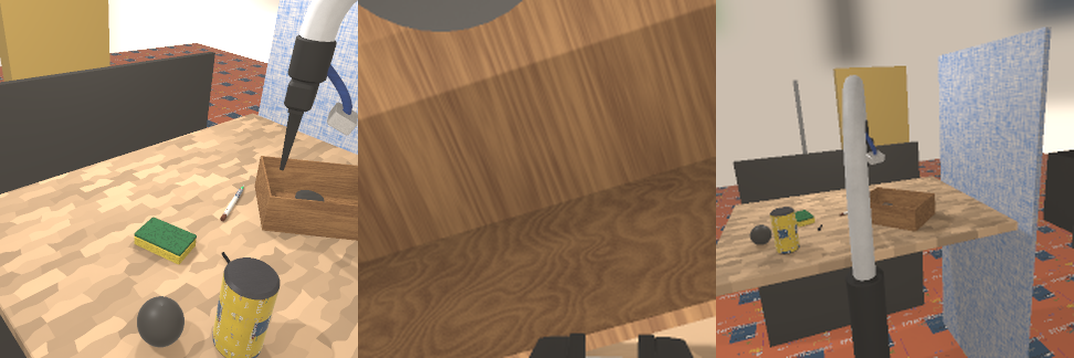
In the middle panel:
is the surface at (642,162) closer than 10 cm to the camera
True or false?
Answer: False
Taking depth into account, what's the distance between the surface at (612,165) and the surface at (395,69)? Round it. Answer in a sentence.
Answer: As the crow flies, the surface at (612,165) to the surface at (395,69) is 6 cm.
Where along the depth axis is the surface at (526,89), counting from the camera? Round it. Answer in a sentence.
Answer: The camera sees the surface at (526,89) at a depth of 22 cm.
